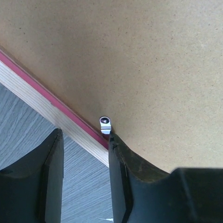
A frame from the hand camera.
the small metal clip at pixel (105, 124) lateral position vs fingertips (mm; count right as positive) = 13
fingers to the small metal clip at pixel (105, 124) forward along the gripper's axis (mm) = 5
